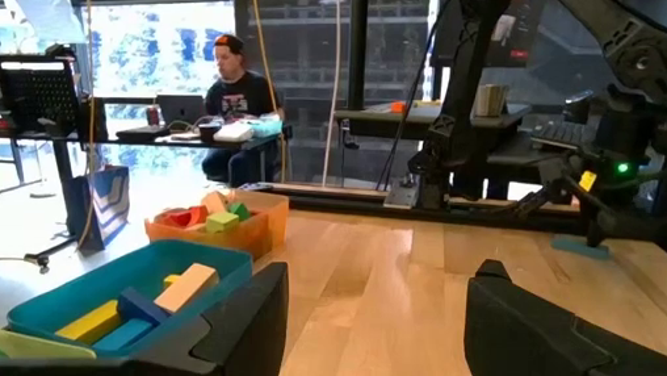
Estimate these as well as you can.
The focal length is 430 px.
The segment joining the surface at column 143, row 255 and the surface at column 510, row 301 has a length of 438 mm.
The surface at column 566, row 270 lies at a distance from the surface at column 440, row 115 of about 304 mm.
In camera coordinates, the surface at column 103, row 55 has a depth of 3646 mm.
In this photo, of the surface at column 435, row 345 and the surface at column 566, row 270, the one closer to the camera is the surface at column 435, row 345.
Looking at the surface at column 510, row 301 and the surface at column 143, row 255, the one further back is the surface at column 143, row 255.
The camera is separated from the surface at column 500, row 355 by 81 mm.
